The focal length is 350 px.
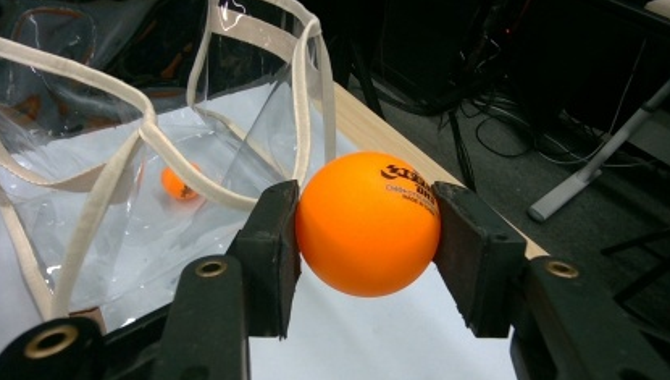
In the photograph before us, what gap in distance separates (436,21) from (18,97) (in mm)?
1454

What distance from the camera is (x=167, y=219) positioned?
14.09 inches

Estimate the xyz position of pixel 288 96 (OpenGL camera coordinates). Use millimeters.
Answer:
(-33, 66, -247)

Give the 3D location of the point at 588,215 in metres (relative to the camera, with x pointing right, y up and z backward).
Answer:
(0.981, -0.100, -1.343)

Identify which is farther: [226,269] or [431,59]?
[431,59]

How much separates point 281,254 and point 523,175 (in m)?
1.600

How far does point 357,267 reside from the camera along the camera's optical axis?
83 millimetres

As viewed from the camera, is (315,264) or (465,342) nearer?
(315,264)

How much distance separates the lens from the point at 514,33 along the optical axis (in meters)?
1.663

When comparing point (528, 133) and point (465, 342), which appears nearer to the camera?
point (465, 342)

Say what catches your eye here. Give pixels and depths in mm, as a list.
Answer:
- orange ping-pong ball [367, 222]: 81 mm

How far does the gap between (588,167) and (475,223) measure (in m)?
1.659

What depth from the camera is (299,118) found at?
0.213 metres

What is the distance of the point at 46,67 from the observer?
8.10 inches

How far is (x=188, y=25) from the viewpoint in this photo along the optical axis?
34.9cm

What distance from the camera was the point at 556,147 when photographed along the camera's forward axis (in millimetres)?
1601

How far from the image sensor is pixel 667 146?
1.205 m

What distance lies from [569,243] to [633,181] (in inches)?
22.85
